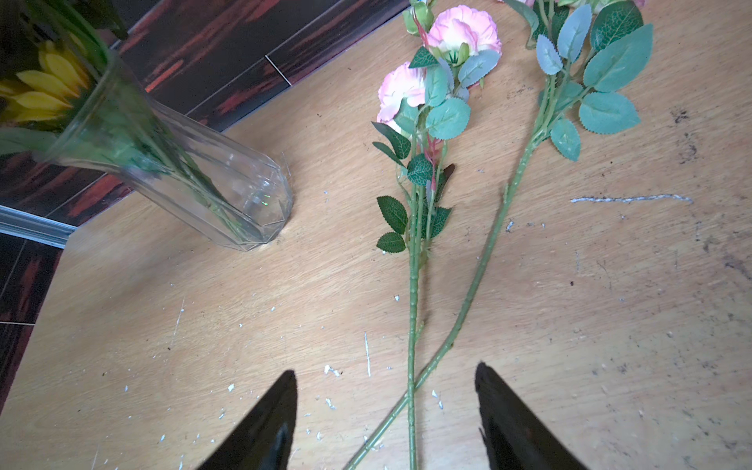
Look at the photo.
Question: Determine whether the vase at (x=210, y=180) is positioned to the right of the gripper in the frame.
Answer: no

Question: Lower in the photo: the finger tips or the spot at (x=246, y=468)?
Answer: the spot at (x=246, y=468)

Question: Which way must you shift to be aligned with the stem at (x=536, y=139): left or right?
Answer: right

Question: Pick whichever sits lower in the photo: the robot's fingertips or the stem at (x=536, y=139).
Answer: the robot's fingertips

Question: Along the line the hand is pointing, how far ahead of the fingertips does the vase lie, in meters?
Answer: 0.190

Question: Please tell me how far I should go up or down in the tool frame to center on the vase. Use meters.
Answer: up: 0.015

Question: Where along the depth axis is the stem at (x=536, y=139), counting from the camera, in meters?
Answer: 0.212

